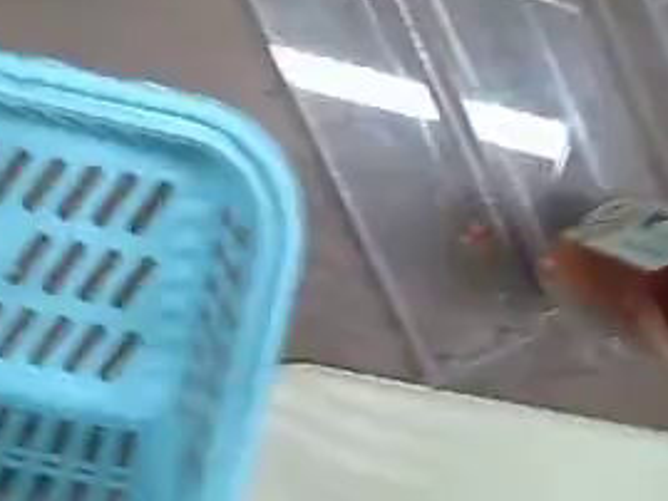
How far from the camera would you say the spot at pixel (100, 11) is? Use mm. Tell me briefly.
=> 560 mm from the camera.
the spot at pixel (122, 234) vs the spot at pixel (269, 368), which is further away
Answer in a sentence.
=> The spot at pixel (122, 234), it's more distant.
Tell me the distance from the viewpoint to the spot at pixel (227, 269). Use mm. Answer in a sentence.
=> The camera is 541 mm from the spot at pixel (227, 269).
